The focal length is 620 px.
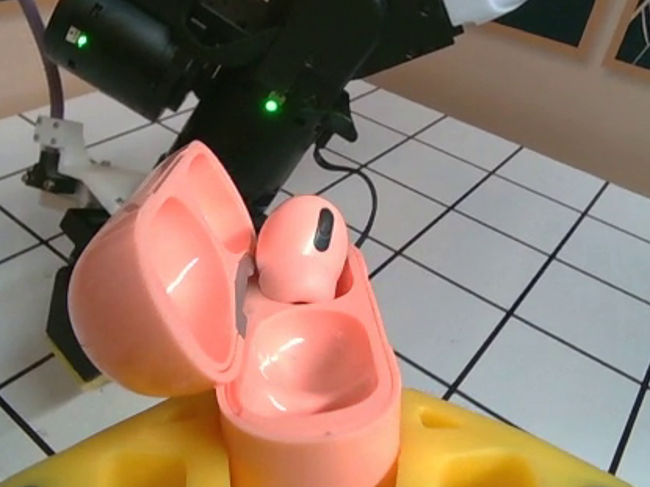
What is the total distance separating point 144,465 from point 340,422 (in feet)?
0.077

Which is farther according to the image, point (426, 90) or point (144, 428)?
point (426, 90)

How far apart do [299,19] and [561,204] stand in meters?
0.478

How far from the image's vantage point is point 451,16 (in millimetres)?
232

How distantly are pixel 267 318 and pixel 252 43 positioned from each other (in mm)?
186

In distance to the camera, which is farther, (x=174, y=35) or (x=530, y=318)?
(x=530, y=318)

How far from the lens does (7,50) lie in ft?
1.917

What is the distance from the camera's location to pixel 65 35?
0.251 meters

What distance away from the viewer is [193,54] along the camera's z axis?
258 mm

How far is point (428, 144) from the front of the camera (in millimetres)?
698

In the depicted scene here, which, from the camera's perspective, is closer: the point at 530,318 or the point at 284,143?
the point at 284,143

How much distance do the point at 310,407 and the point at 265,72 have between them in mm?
193

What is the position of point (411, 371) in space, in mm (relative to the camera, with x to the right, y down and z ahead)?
(57, 84, 421)

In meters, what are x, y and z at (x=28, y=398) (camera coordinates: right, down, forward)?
(-0.171, 0.089, 0.356)

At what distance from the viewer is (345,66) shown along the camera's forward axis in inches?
9.28

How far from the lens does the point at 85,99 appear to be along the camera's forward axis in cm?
66.0

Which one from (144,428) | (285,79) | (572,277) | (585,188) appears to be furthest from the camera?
(585,188)

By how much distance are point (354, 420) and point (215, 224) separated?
4.5cm

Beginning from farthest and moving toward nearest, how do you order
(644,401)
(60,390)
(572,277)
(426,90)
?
(426,90), (572,277), (644,401), (60,390)

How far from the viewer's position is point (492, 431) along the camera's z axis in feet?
0.255

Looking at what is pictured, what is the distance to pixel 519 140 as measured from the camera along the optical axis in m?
0.795

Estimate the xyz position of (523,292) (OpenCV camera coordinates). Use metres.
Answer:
(0.159, 0.038, 0.508)
